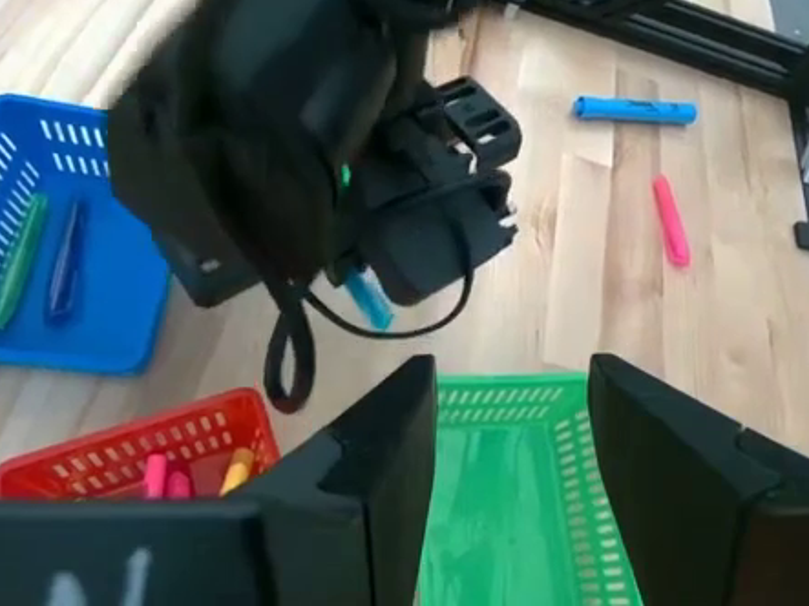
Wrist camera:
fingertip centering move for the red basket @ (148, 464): 16.6 cm to the left; 12.8 cm down
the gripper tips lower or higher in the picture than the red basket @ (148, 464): higher
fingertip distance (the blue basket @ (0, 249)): 35.8 cm
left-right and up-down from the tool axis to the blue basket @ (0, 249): 27.6 cm to the left; 4.1 cm down
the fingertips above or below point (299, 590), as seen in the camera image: above
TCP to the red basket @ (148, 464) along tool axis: 14.5 cm
